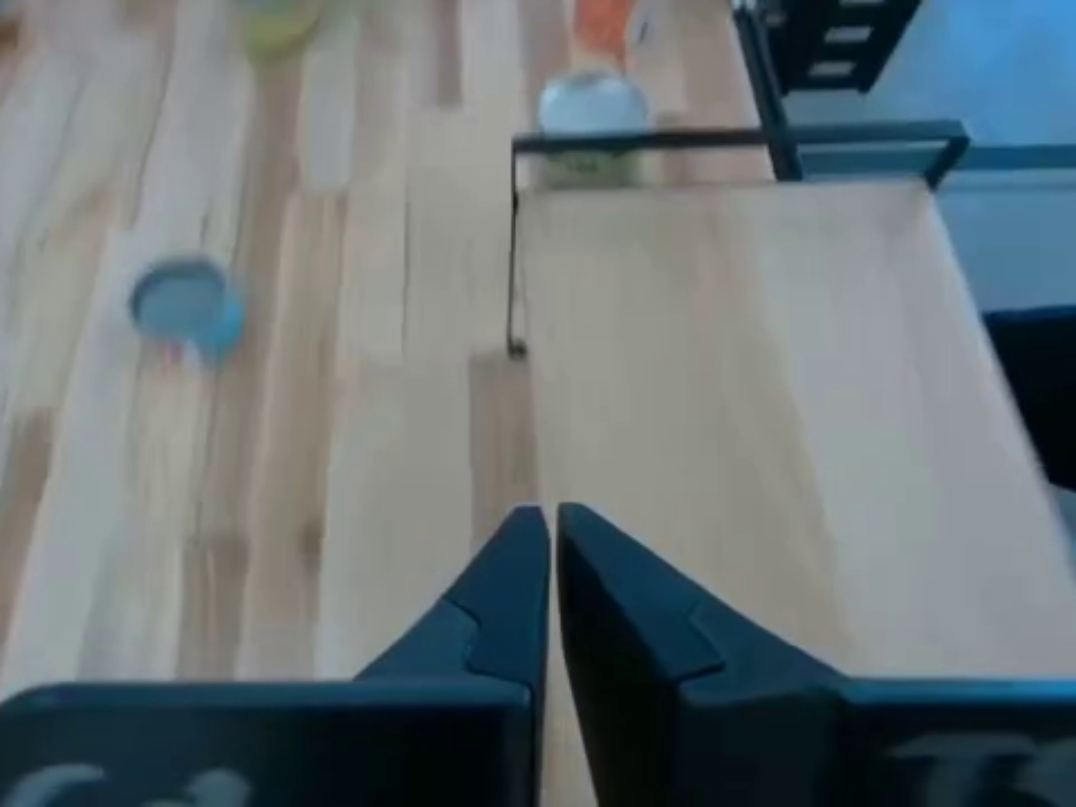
- 13 centimetres of clearance, enough for the blue-labelled can at (189, 312)?
- yes
- How far does the blue-labelled can at (189, 312) lie from the point of view of this shot? Answer in a sentence.
- Its depth is about 47.1 centimetres.
